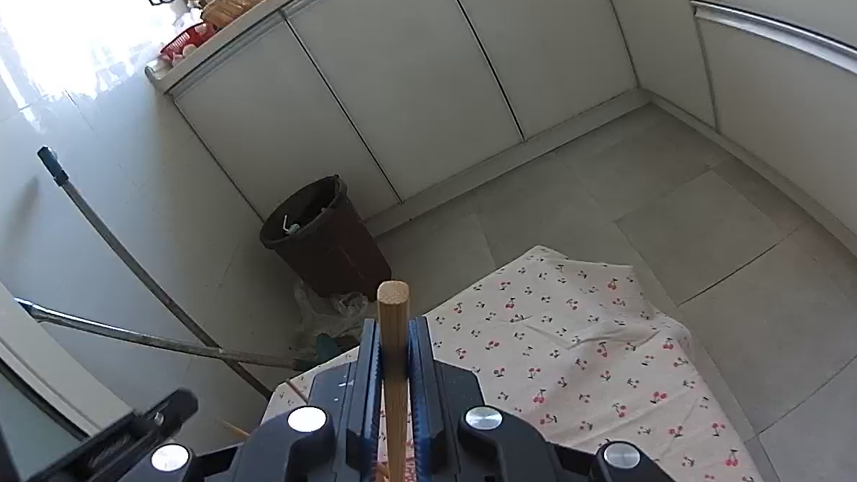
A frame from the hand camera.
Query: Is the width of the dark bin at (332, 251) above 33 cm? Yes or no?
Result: no
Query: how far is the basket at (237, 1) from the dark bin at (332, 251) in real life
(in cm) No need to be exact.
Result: 75 cm
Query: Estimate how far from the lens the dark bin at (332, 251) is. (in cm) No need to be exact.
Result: 106 cm
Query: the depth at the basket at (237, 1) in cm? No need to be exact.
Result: 108 cm
